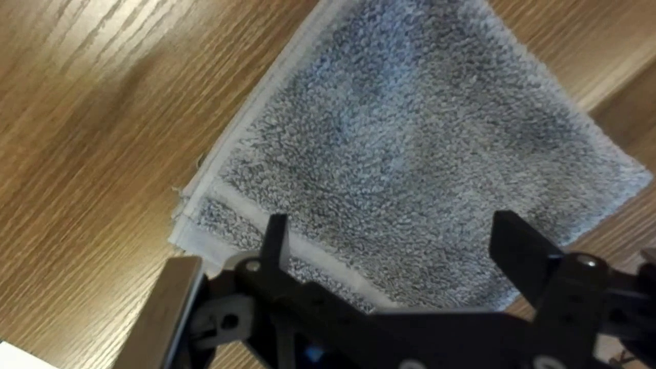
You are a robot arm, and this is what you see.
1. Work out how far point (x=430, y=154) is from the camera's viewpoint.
~16.0 cm
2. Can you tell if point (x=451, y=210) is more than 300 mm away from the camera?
No
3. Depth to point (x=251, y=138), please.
~15.8 cm
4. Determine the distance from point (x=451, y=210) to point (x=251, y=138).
~9.4 cm
